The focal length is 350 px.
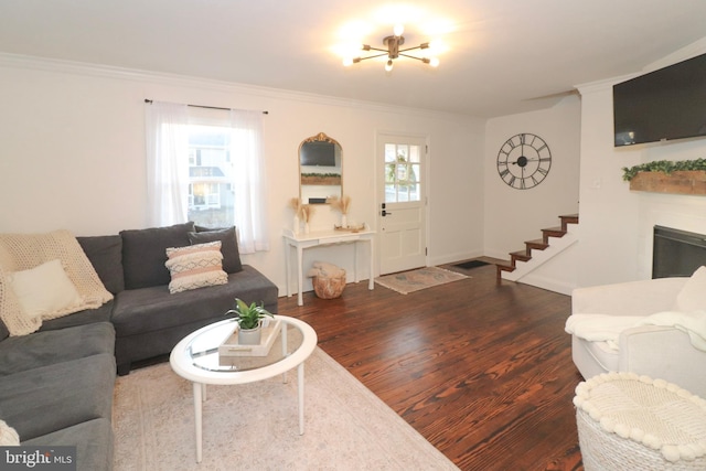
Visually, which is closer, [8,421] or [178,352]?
[8,421]

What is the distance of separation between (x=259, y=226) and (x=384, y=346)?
1944 millimetres

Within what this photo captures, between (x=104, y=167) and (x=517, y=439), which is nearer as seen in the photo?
(x=517, y=439)

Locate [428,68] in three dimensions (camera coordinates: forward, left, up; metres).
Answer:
(3.32, -0.71, 1.56)

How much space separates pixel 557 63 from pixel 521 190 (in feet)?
8.73

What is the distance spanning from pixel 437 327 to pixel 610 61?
9.30 feet

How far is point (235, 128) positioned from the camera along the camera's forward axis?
373 centimetres

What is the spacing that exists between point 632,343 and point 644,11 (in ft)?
6.83

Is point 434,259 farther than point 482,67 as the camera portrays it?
Yes

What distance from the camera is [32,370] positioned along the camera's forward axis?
1.69 meters

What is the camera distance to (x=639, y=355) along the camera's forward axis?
5.41 feet

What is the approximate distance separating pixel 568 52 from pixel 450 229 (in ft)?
10.5

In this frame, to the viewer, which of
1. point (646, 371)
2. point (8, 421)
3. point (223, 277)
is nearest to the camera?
point (8, 421)

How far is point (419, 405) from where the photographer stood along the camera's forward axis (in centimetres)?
211

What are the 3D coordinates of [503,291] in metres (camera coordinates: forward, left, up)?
(4.27, -1.81, -0.68)

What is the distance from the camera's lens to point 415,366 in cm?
256

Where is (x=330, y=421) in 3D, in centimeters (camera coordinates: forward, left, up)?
(196, 12, -103)

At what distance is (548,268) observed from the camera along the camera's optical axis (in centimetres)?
436

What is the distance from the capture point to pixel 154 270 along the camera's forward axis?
310 centimetres

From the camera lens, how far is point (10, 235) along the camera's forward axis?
2600 mm

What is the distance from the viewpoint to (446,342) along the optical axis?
2949 mm

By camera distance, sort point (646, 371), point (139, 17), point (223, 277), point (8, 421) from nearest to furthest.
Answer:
point (8, 421) → point (646, 371) → point (139, 17) → point (223, 277)

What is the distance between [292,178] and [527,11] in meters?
2.77
